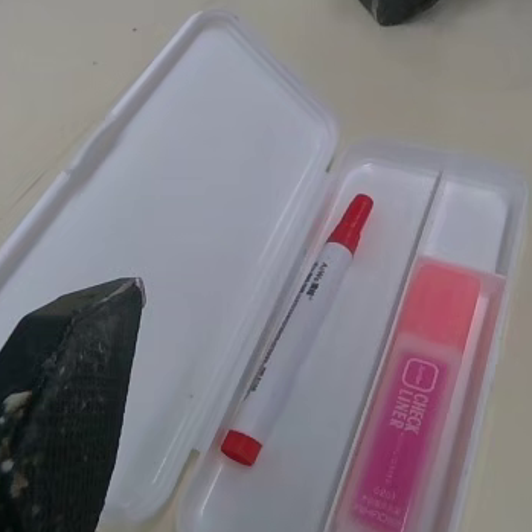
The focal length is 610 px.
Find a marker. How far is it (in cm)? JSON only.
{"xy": [255, 421], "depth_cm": 21.4}
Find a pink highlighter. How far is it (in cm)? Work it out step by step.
Pixel: (386, 485)
Opposite edges: (373, 399), (445, 422)
Size in the image = √((445 - 373)² + (422 - 399)²) = 76 px
Actual size ≈ 2.6 cm
Distance = focal length · actual size / size in the image = 610 · 2.6 / 76 = 20.9 cm
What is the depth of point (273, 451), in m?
0.217
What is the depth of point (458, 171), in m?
0.284
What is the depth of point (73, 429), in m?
0.072
